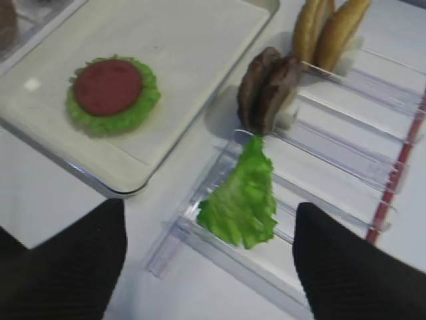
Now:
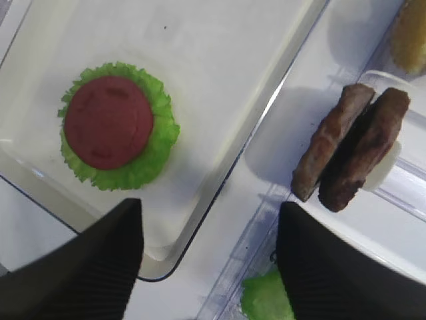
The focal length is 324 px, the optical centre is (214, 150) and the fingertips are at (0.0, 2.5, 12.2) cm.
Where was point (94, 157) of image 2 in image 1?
[93, 106]
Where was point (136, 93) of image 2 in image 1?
[133, 69]
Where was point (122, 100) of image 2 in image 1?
[122, 73]
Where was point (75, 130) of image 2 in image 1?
[82, 88]
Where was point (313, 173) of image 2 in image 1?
[250, 79]
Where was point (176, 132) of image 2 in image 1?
[157, 96]
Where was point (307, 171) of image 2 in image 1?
[247, 78]
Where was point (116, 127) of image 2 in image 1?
[114, 89]
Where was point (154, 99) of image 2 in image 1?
[145, 77]
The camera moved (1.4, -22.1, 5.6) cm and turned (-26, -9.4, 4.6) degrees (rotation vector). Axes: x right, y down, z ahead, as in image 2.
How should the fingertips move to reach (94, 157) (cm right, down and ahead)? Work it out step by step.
Match in image 1: (93, 106)
Lens distortion: small
Without the rotation = (93, 106) rotated by (26, 9.4, -4.6) degrees = (126, -49)
Disparity in y = -49 - 157 = -206 px
Pixels from centre = -49 - 150 = -199 px
Depth = (focal length × move down - pixels from centre × move ahead) / disparity = (324 × (-22.1) - (-199) × 5.6) / (-206) = (-7160.4 - (-1114.4)) / (-206) = -6046 / (-206) = 29.3 cm
Right of the camera = (x - centre x) × depth / focal length = (94 - 214) × 29.3 / 324 = -10.9 cm
Down from the camera = (y - centre y) × depth / focal length = (157 - 150) × 29.3 / 324 = 0.6 cm
From the fingertips = (right, down, depth) - fingertips = (-10.9, 0.6, 29.3) - (0.0, 2.5, 12.2) = (-10.9, -1.9, 17.1) cm
Between the fingers? no
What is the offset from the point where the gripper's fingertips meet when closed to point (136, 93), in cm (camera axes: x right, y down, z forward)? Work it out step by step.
Match in image 1: (133, 69)
Lens distortion: small
Without the rotation = (133, 69) rotated by (26, 9.4, -4.6) degrees = (161, -109)
Disparity in y = -109 - 93 = -202 px
Pixels from centre = -109 - 150 = -259 px
Depth = (focal length × move down - pixels from centre × move ahead) / disparity = (324 × (-22.1) - (-259) × 5.6) / (-202) = (-7160.4 - (-1450.4)) / (-202) = -5710 / (-202) = 28.3 cm
Right of the camera = (x - centre x) × depth / focal length = (136 - 214) × 28.3 / 324 = -6.8 cm
Down from the camera = (y - centre y) × depth / focal length = (93 - 150) × 28.3 / 324 = -5.0 cm
From the fingertips = (right, down, depth) - fingertips = (-6.8, -5.0, 28.3) - (0.0, 2.5, 12.2) = (-6.8, -7.5, 16.1) cm
Between the fingers? no
